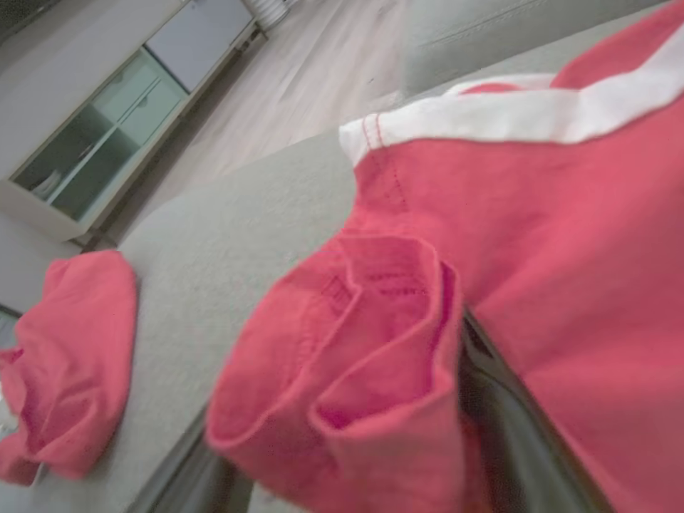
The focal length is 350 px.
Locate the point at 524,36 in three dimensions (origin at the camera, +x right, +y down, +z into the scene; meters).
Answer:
(0.184, -0.221, 0.352)

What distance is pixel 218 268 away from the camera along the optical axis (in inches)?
10.01

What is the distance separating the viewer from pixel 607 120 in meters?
0.10

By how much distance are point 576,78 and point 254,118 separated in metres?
1.87

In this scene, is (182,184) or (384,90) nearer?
(384,90)

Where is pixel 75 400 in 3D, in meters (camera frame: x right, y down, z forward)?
(-0.157, 0.084, 0.207)

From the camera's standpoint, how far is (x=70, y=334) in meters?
0.27

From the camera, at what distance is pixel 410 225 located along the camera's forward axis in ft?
0.40

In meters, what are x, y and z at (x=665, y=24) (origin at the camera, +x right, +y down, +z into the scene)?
(0.091, -0.066, 0.094)

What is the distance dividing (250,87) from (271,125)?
0.81 meters

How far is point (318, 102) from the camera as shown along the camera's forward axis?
4.762 ft

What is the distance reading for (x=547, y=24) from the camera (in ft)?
1.11

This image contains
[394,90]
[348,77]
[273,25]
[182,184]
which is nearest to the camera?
[394,90]

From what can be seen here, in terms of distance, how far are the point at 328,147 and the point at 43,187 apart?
2.04 meters

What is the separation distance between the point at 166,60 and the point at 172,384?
240.7 cm

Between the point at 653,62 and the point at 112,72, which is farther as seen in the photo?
the point at 112,72

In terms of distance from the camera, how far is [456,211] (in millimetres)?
112

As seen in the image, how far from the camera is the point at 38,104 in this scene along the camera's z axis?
188.3 cm

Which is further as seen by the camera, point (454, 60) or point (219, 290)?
point (454, 60)

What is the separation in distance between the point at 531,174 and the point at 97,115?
227.2cm

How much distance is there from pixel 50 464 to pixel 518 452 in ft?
0.76

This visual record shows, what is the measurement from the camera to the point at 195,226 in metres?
0.34

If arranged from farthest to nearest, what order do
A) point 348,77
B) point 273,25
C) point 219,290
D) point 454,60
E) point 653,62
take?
point 273,25 → point 348,77 → point 454,60 → point 219,290 → point 653,62
